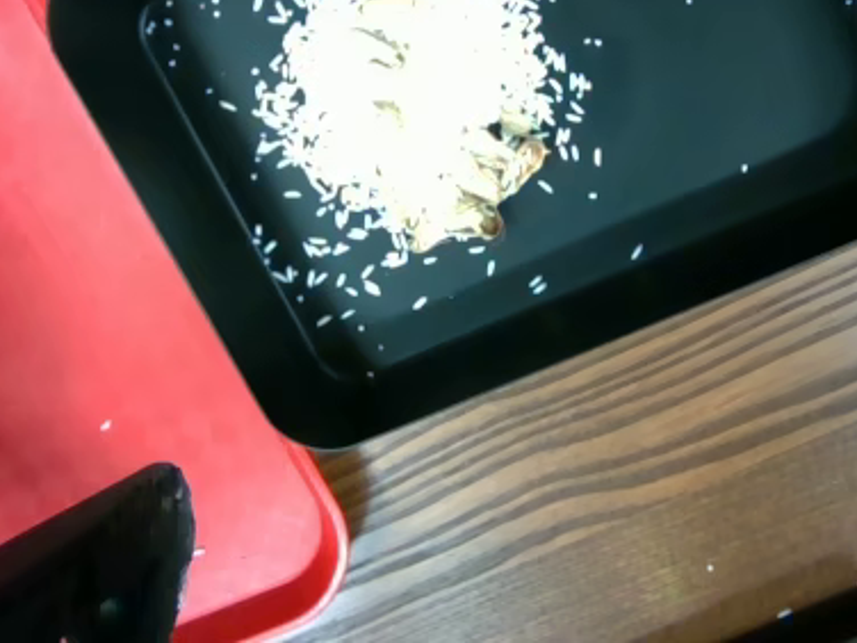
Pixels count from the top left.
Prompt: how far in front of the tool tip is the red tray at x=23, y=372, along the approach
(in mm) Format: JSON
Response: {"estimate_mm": 177}

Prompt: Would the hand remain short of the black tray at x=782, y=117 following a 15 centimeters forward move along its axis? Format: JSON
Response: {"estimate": true}

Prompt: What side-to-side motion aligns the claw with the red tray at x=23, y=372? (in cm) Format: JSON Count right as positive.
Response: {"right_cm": -21.0}

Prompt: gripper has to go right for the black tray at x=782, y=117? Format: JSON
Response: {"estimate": true}

